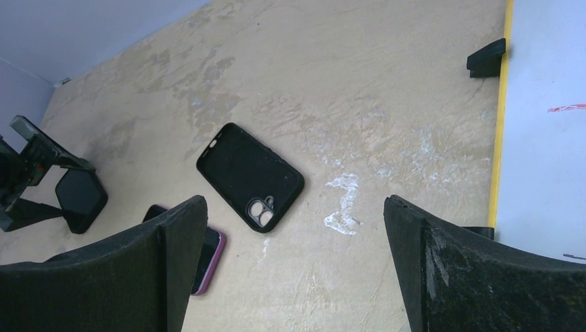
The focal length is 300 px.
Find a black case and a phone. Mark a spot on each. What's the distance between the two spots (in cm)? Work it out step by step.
Black case: pixel (244, 171), depth ~ 34.6 cm
Phone: pixel (214, 238), depth ~ 32.4 cm
Gap in the image plane ~ 7.8 cm
Depth gap = 34.6 - 32.4 = 2.2 cm
Distance = sqrt(gap in the image plane**2 + depth gap**2) = sqrt(7.8**2 + 2.2**2) = 8.1 cm
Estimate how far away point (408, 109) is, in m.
0.29
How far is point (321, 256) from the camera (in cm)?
27.1
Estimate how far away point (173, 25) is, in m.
0.59
